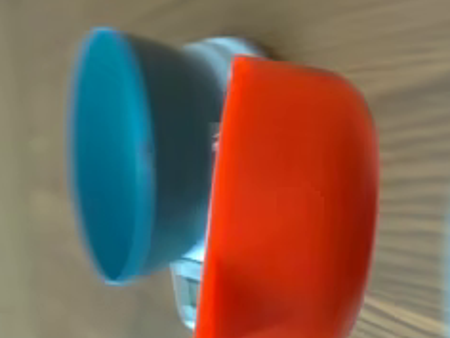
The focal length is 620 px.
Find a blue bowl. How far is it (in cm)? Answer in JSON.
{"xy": [145, 94], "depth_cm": 33.9}
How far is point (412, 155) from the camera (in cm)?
30.4
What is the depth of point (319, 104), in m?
0.111
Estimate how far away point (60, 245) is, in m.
0.965
